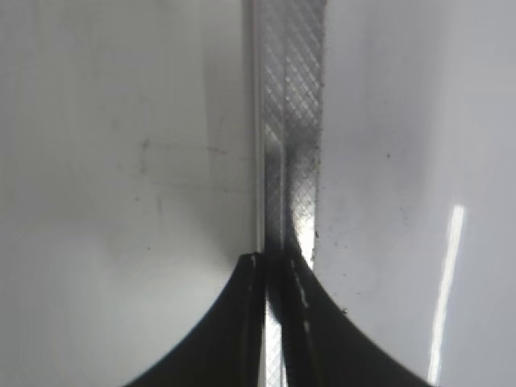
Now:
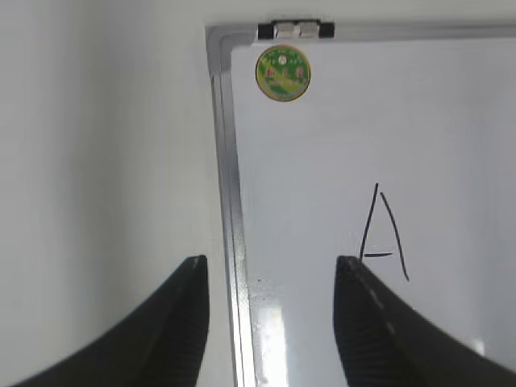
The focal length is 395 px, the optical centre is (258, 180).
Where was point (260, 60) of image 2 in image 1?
out of view
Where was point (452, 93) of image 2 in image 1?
out of view
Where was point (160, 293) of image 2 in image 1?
on the gripper
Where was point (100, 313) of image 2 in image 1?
out of view
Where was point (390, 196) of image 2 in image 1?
out of view
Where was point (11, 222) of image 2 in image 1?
out of view
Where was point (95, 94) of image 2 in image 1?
out of view
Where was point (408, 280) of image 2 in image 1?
out of view
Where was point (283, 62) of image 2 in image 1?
out of view
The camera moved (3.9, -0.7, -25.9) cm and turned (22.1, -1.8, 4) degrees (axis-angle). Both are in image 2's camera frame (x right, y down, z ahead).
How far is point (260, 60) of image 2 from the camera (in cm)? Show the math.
Same point in image 1: out of view, so can't triangulate
Estimated depth ≈ 37.7 cm
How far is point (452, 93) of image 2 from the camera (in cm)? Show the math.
Same point in image 1: out of view, so can't triangulate
Estimated depth ≈ 40.2 cm
